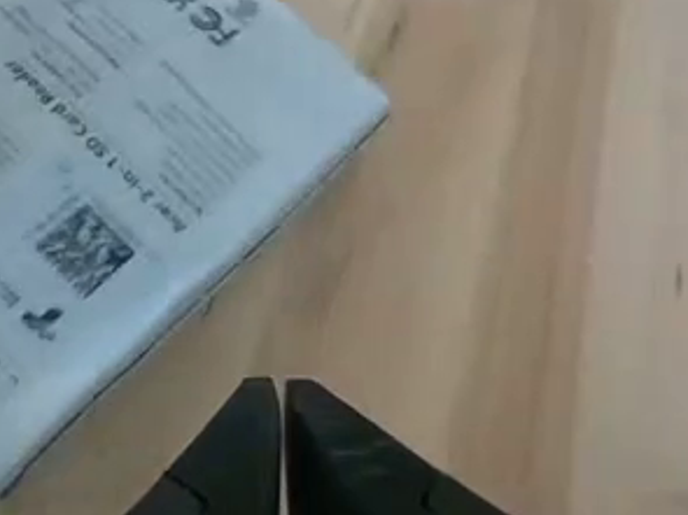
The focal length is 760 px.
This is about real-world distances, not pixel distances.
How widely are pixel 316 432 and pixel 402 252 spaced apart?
9.7 centimetres

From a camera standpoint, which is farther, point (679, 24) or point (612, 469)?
point (679, 24)

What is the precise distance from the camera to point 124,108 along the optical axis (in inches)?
5.67

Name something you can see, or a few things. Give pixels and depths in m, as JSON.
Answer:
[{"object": "flat white printed pack", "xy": [8, 168], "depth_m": 0.129}]

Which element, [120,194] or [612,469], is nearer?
[120,194]

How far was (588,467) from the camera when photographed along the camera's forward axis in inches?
7.03

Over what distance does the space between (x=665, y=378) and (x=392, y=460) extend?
0.140 metres

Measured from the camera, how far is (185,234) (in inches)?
5.54

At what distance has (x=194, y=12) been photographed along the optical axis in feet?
0.527

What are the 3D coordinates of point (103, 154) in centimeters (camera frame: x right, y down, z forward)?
(-4.6, -2.0, 13.9)

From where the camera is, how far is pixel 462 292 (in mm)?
182

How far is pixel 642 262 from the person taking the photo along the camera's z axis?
0.210 m

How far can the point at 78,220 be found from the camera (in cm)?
13.2

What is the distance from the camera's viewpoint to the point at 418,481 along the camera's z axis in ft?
0.244

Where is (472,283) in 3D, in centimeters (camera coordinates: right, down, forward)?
(2.9, 0.6, 18.4)

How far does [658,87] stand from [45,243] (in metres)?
0.190

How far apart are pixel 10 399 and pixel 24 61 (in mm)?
66

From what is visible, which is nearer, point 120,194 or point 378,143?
point 120,194
